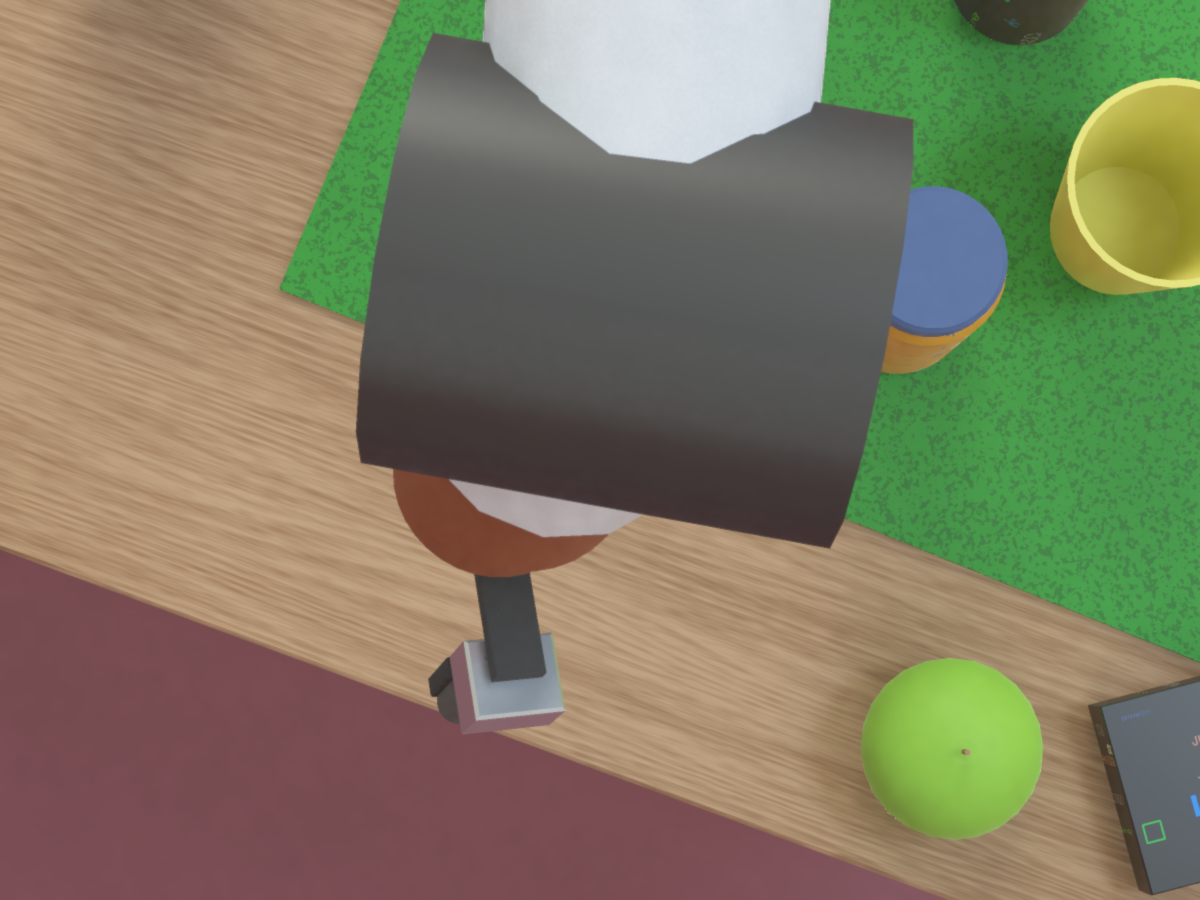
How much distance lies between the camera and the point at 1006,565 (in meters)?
1.13

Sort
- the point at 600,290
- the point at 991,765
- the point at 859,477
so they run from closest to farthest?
the point at 600,290, the point at 991,765, the point at 859,477

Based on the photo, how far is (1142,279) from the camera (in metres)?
1.03

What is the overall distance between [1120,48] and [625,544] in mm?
333

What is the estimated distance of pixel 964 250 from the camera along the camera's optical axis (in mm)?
1009

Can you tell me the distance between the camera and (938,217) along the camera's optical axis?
39.78 inches

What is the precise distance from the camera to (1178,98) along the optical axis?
1.05 metres

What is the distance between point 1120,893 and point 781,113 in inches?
26.23

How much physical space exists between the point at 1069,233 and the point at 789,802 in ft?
0.95

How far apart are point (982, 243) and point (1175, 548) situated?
0.21 metres

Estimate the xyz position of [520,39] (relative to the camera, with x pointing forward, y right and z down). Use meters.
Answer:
(0.546, -0.018, -0.093)

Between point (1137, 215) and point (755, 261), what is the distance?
0.65 meters

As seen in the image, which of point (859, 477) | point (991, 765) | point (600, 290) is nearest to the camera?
point (600, 290)

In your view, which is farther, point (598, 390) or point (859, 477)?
point (859, 477)

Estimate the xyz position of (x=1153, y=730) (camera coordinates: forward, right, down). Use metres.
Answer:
(1.093, 0.251, 0.127)

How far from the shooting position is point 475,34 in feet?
3.76

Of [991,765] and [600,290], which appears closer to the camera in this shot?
[600,290]

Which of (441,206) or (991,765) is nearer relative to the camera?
(441,206)

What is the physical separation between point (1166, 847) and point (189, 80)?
577 millimetres

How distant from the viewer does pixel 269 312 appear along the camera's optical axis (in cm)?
113.9

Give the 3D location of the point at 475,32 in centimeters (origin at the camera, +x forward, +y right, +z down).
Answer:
(114.7, -5.9, -19.9)

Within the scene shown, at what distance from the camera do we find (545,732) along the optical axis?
112.3cm

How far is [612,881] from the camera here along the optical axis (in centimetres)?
203.4
